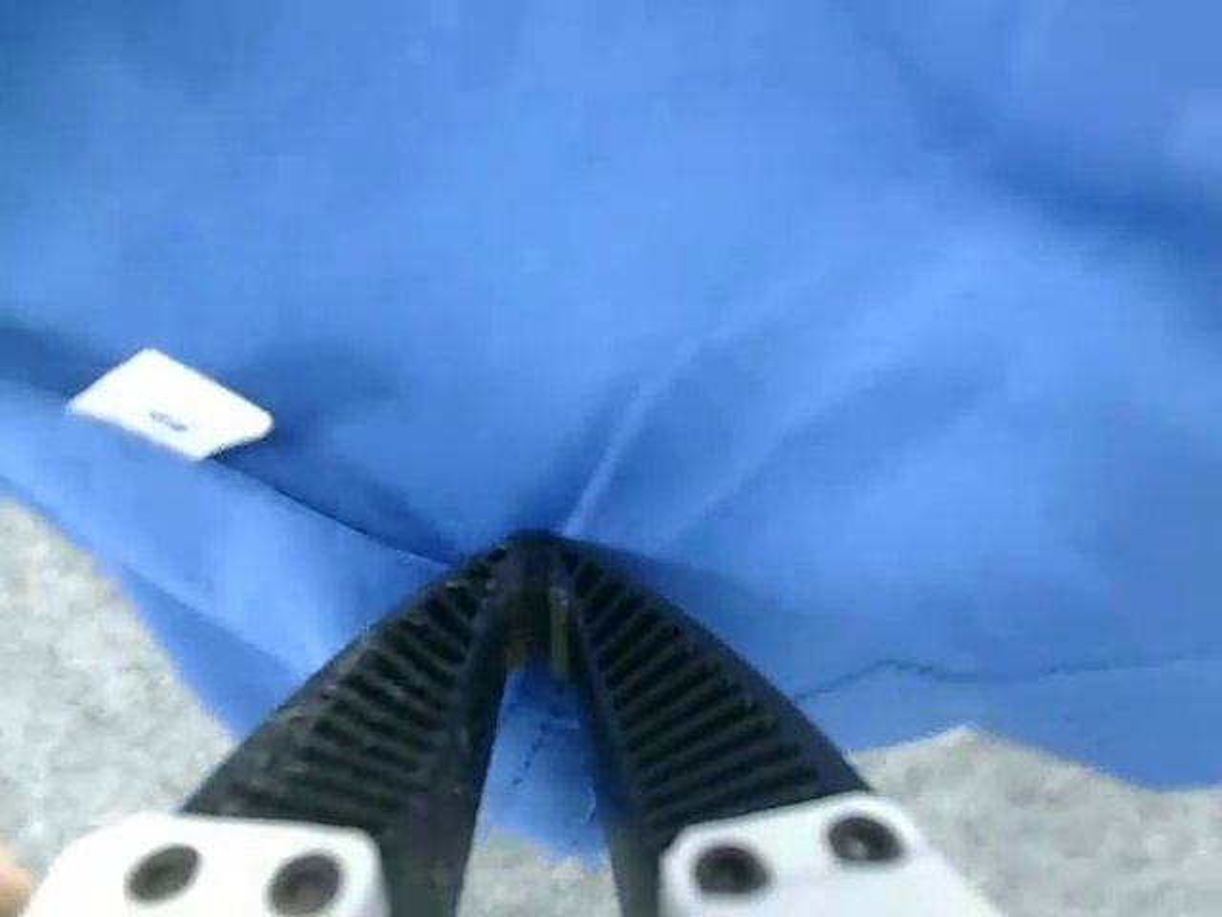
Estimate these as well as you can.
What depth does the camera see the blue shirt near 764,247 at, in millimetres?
116 mm.

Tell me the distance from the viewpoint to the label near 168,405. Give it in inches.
5.0 in.

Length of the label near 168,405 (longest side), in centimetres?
2.3 cm.

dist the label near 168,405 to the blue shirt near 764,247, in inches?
3.5 in.

